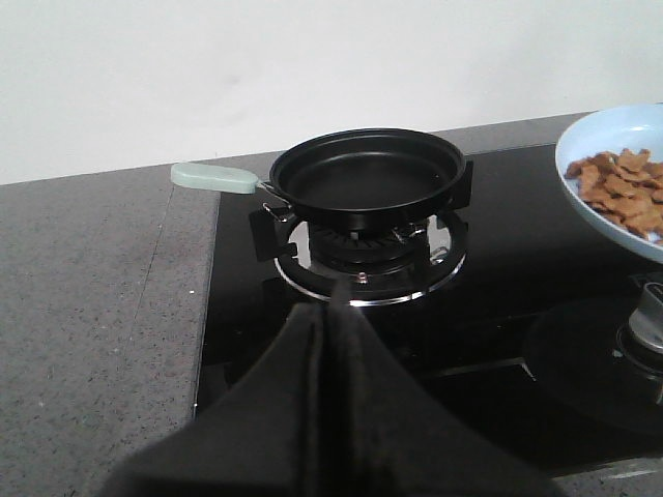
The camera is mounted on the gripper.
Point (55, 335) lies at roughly 41.3 centimetres from the camera.
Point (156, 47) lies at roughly 61.5 centimetres from the camera.
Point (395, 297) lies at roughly 40.6 centimetres from the camera.
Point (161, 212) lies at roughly 57.9 centimetres from the camera.
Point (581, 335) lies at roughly 36.5 centimetres from the camera.
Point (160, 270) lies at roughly 48.2 centimetres from the camera.
